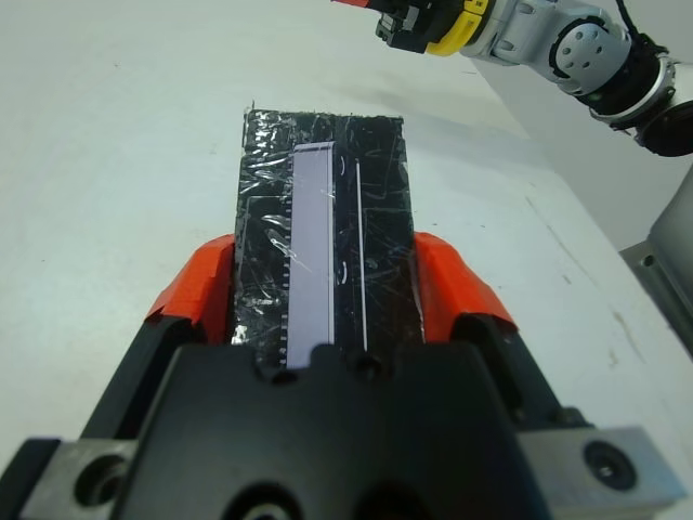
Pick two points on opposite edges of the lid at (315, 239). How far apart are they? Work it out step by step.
Actual size ~ 6.0 cm
Edges: (238, 237), (412, 243)
Size in pixels = sqrt((412 - 238)**2 + (243 - 237)**2) = 174 px
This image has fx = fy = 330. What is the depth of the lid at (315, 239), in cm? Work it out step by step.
Depth = focal length * actual size / size in pixels = 330 * 6.0 / 174 = 11.4 cm
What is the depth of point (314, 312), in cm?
10.3
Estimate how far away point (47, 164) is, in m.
0.16
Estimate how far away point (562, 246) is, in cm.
22.3
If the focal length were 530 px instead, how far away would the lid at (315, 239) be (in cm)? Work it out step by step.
Depth = focal length * actual size / size in pixels = 530 * 6.0 / 174 = 18.3 cm
